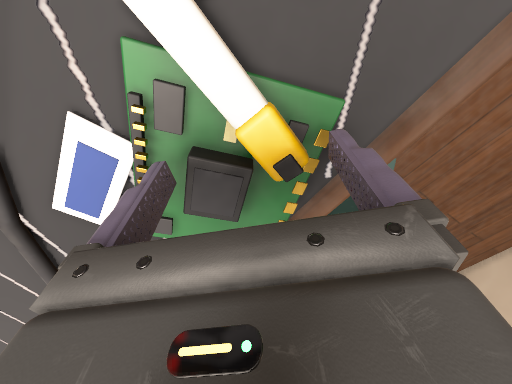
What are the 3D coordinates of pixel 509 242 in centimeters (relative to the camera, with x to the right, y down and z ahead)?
(168.3, 33.5, 144.5)

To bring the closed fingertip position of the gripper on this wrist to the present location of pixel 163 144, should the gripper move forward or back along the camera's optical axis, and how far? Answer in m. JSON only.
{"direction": "forward", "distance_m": 0.020}

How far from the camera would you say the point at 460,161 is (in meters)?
1.046

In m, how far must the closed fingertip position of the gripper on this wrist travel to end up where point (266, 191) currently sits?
0.058

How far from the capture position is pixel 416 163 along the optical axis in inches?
41.20

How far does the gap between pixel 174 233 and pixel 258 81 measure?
0.567 ft

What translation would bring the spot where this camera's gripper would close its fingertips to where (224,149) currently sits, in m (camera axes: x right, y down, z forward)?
(-0.019, -0.011, 0.024)

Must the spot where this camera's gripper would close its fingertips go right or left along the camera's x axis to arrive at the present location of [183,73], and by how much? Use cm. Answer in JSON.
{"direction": "left", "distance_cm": 4.1}

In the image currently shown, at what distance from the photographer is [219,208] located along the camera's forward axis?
0.612 ft

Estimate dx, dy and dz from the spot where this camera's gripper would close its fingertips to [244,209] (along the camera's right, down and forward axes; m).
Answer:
(-0.005, 0.040, 0.064)

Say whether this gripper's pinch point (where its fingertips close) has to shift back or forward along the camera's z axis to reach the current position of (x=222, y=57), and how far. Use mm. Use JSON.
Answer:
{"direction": "back", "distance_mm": 29}

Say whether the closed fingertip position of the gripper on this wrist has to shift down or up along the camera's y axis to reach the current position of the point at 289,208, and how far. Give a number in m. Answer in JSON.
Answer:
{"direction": "down", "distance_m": 0.039}

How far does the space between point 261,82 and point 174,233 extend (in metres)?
0.173

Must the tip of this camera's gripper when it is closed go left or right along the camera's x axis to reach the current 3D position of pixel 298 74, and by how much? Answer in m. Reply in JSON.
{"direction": "right", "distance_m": 0.035}

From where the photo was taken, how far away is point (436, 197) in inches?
46.60

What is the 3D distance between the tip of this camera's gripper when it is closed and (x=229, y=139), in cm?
2.8

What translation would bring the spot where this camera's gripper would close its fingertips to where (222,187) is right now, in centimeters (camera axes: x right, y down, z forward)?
(-2.1, 1.9, 2.2)

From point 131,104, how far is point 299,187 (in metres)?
0.144

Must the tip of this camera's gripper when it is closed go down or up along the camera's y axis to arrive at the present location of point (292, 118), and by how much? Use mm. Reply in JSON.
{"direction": "up", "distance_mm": 31}

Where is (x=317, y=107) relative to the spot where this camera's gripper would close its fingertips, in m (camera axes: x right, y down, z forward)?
(0.050, -0.038, 0.005)
